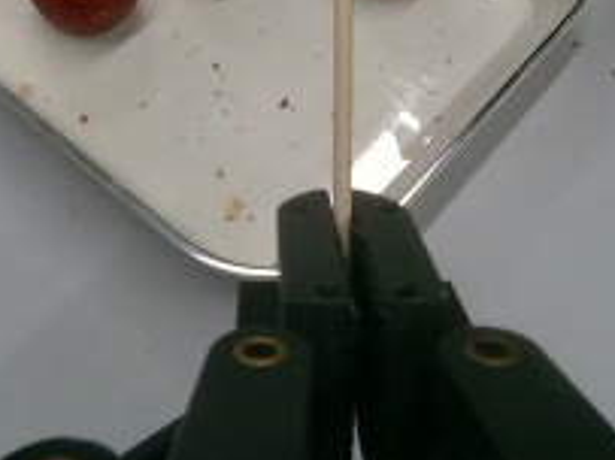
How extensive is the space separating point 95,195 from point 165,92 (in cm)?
3.4

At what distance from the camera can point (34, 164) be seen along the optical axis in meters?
0.162

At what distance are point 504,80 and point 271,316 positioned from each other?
0.129 m

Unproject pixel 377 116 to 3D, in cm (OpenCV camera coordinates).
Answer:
(1.8, -3.1, 17.7)

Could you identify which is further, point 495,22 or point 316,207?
point 495,22

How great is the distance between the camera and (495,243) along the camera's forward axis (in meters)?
0.166

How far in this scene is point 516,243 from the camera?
0.546 feet

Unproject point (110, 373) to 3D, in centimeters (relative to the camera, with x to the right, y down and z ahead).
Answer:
(-4.2, 3.1, 14.0)

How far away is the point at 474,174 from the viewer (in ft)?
0.573

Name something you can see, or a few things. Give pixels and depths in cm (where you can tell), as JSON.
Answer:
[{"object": "tray floor", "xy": [234, 104], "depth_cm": 17.3}, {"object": "thin wooden skewer", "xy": [343, 28]}]

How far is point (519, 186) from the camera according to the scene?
0.175 metres

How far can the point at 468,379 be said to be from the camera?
6.6 centimetres

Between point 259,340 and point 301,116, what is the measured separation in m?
0.111

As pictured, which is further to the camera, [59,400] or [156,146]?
[156,146]

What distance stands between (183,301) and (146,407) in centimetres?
2.5

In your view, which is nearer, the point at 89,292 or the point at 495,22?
the point at 89,292

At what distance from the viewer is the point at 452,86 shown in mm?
185

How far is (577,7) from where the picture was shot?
182 mm
